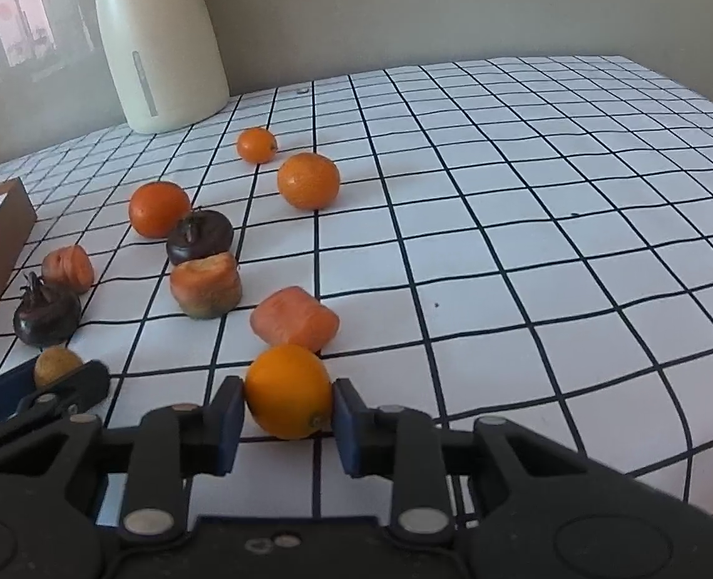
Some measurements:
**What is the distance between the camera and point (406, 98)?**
454 mm

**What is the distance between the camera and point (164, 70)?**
436 mm

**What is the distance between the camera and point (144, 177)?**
390 mm

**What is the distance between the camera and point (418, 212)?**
280 mm

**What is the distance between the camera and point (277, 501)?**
146 mm

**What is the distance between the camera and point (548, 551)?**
51 mm

